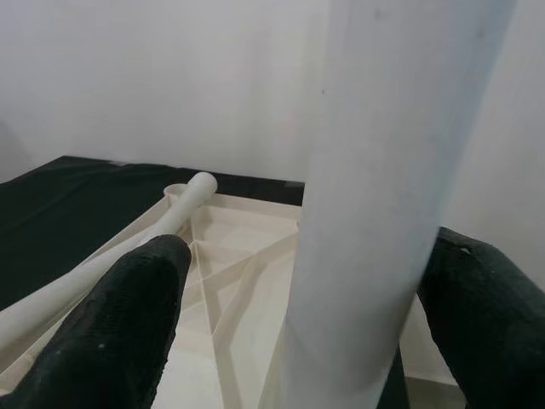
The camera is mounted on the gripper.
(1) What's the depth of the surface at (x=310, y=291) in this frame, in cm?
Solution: about 8.3 cm
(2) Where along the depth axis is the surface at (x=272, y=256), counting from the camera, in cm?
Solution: about 50.0 cm
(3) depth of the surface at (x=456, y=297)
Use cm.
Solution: about 7.3 cm
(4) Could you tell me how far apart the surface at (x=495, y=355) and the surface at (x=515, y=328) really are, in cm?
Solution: about 0.7 cm
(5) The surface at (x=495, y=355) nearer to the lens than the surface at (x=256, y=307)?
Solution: yes
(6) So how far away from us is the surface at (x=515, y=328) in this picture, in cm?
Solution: about 6.1 cm
